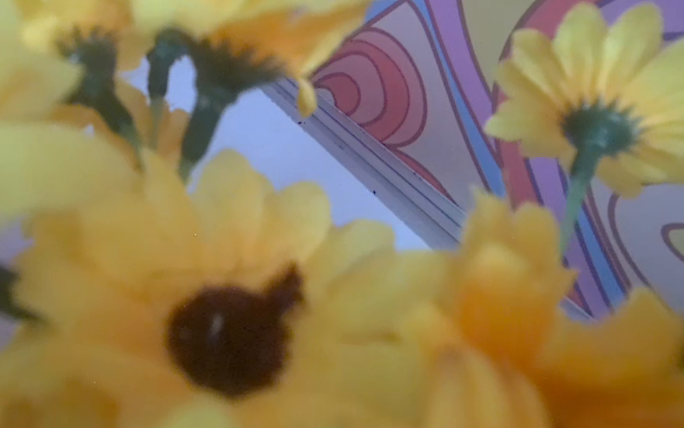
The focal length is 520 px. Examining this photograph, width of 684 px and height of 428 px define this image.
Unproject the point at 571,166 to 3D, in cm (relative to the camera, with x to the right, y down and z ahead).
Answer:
(5.9, -1.2, 15.4)

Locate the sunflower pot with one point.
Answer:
(231, 336)

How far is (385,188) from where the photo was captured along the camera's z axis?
43.4 centimetres

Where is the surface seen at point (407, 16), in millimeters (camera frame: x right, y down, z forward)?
(47, -144, 416)

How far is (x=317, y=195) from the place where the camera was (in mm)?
94

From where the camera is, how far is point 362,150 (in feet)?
1.54

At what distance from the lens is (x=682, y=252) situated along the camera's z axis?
0.34 m

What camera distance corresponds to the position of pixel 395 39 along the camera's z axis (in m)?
0.43

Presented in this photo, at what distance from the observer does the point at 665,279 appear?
35.6 centimetres

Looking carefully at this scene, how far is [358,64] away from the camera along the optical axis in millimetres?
480

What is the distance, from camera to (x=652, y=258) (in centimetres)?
35.5

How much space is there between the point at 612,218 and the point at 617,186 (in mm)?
230
